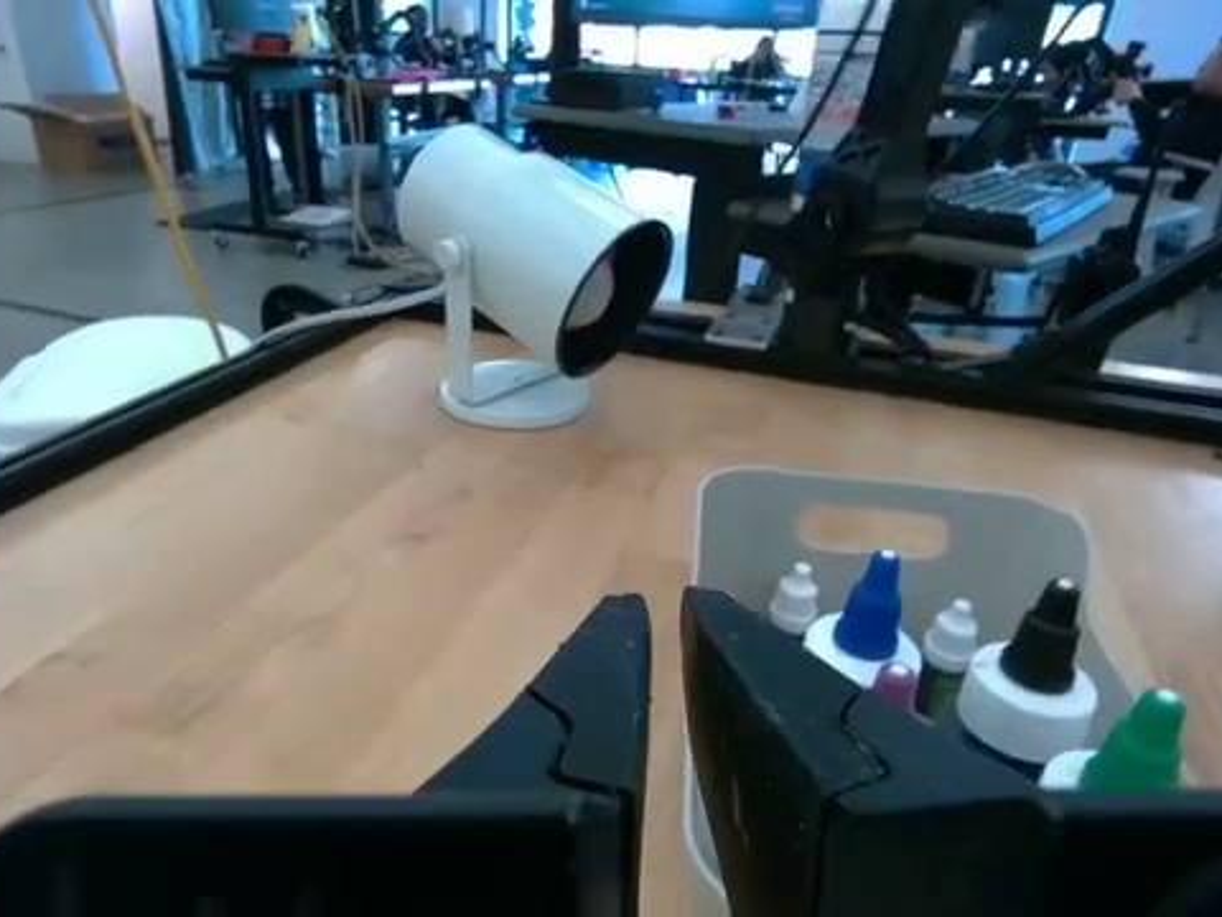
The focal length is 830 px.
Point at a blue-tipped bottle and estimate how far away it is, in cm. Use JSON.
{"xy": [861, 640], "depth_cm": 20.0}
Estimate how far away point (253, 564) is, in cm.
40.0
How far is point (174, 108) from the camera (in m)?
4.674
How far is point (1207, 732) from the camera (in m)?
0.323
